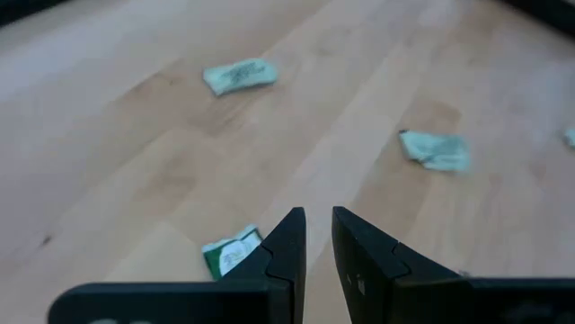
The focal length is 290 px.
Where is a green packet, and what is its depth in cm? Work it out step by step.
Pixel: (226, 252)
Endpoints: (207, 264), (261, 237)
Span in the image = √((261 - 207)² + (264 - 237)²) = 60 px
Real span ≈ 3.6 cm
Depth = focal length × real span / span in the image = 290 × 3.6 / 60 = 17.4 cm
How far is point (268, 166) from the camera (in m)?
0.216
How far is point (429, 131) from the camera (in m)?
0.269
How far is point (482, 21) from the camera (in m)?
0.395
